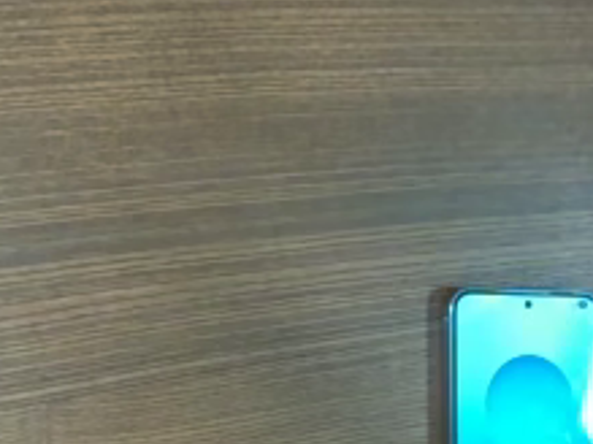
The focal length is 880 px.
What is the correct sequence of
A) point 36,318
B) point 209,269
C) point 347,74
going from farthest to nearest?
point 347,74, point 209,269, point 36,318

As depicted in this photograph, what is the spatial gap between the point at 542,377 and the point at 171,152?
0.177 metres

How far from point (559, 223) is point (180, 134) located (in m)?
0.171

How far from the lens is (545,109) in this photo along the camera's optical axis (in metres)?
0.395

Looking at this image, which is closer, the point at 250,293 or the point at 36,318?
the point at 36,318

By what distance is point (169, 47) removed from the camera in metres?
0.338

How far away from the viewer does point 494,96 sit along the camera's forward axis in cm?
38.7

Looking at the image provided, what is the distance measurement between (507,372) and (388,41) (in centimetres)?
14.4

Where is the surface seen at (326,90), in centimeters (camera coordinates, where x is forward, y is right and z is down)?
(35.9, 1.1, -5.4)

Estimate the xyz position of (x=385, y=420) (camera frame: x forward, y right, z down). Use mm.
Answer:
(357, 34, 77)

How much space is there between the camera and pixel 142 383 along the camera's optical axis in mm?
325

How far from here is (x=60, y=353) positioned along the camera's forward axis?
0.316 m

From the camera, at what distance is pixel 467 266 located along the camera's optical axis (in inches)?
14.77

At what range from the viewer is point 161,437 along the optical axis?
32.6 cm

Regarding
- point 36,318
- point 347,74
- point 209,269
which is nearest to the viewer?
point 36,318

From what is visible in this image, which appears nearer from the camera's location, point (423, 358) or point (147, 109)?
point (147, 109)

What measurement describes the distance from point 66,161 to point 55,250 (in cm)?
3.3

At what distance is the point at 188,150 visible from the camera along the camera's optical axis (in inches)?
13.29

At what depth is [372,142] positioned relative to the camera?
1.197ft

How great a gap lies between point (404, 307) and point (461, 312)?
0.023 meters

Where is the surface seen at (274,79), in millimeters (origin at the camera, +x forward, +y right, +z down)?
(352, -9, -58)
